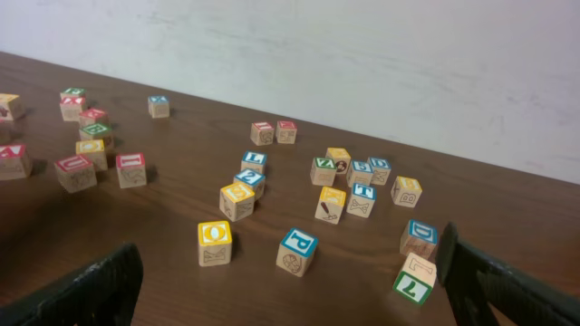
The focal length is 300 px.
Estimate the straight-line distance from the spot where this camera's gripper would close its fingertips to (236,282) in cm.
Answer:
20.0

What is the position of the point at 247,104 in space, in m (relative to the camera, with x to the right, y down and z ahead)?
(-0.085, -0.123, 0.635)

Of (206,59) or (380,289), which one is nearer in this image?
(380,289)

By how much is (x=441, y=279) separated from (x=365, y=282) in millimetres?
223

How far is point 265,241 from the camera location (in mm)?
321

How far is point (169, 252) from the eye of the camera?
28.8 centimetres

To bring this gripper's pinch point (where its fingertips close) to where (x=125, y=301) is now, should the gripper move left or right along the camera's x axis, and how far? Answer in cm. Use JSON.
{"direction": "left", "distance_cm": 4.4}

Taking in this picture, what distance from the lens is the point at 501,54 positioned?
1.634 ft

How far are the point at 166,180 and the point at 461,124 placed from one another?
0.539 m

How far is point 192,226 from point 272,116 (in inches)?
13.75

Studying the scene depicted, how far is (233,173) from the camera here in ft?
1.371

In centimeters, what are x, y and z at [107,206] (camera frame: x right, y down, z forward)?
(-20.2, 5.0, 32.7)

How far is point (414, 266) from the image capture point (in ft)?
0.936

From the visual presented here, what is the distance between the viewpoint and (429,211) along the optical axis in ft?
1.386

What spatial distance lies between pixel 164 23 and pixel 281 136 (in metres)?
0.338

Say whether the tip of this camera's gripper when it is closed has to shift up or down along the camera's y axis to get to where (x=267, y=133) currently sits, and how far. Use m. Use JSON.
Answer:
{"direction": "up", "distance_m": 0.082}

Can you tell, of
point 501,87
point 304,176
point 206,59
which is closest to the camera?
point 304,176

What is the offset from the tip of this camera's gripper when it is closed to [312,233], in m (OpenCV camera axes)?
(0.029, 0.049, 0.250)

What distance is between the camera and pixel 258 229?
13.15 inches

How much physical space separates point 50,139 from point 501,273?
530mm

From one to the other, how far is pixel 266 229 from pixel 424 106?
412 mm

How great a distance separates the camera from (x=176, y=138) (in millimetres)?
478

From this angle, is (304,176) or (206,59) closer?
(304,176)

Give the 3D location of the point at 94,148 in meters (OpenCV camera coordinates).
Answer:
(-0.240, -0.016, 0.363)

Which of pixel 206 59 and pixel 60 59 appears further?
pixel 60 59

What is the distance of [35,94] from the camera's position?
0.532 metres

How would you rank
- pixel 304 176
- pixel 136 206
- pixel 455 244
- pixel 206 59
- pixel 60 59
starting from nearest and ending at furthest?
pixel 455 244 → pixel 136 206 → pixel 304 176 → pixel 206 59 → pixel 60 59
